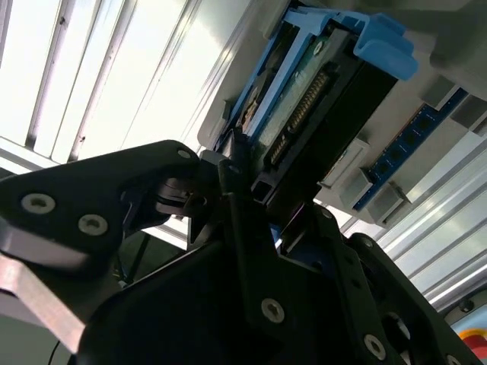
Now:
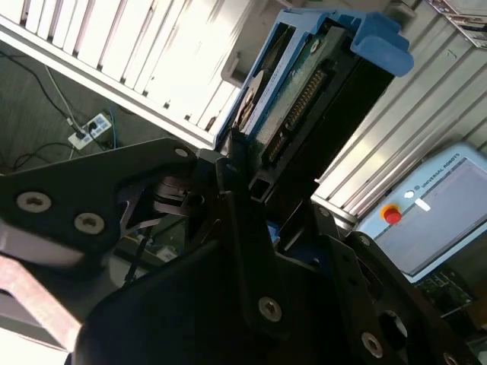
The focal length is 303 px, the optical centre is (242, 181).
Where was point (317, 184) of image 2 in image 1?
moved
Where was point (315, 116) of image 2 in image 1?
moved
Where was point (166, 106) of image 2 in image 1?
hidden
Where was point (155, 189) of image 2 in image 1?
on the gripper
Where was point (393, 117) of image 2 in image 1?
out of view
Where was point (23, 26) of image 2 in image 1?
out of view
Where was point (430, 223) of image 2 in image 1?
out of view
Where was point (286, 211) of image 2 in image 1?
moved
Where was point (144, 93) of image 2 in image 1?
hidden
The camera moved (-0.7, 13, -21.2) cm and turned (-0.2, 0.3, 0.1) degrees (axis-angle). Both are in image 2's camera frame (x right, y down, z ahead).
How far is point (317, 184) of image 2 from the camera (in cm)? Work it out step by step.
Match in image 1: it moved, so can't triangulate
Depth by eye ≈ 12.4 cm
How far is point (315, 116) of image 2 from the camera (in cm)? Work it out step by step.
Match in image 1: it moved, so can't triangulate
Depth by eye ≈ 11.1 cm
